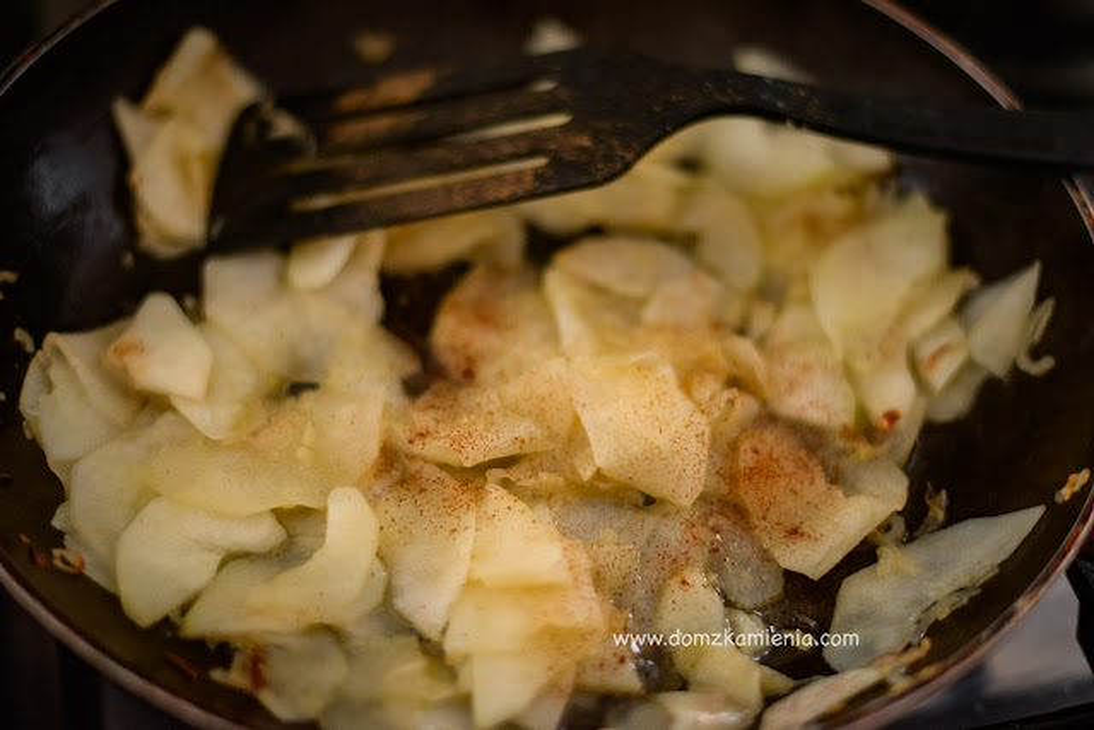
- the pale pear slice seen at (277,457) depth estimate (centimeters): 29.8
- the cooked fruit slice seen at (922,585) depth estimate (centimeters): 29.2
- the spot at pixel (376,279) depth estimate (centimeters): 34.1
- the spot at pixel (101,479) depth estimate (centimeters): 28.9
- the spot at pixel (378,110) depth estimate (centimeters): 33.9
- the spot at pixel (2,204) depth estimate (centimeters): 31.5
